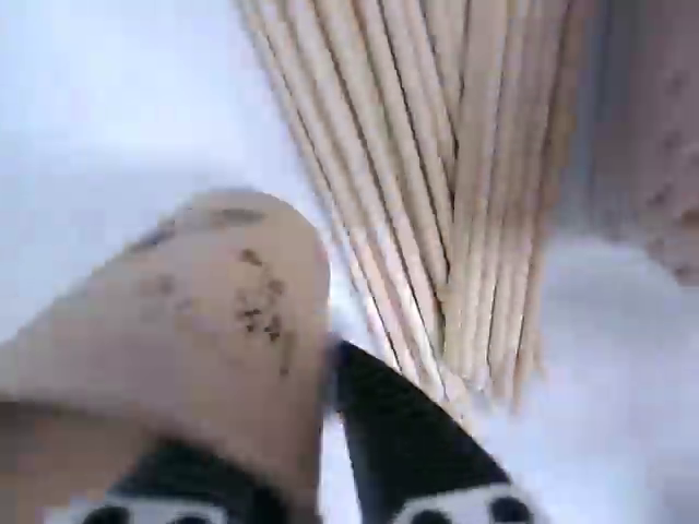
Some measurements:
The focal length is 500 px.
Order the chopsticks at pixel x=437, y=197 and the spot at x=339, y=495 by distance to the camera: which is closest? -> the chopsticks at pixel x=437, y=197
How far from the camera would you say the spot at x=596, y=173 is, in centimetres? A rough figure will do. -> 16 cm
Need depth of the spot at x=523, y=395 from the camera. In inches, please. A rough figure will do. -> 8 in
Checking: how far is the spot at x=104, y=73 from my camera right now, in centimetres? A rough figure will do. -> 14 cm
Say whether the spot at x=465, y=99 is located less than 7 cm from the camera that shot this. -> no
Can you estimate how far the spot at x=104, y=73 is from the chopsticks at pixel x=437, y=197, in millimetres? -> 107 mm
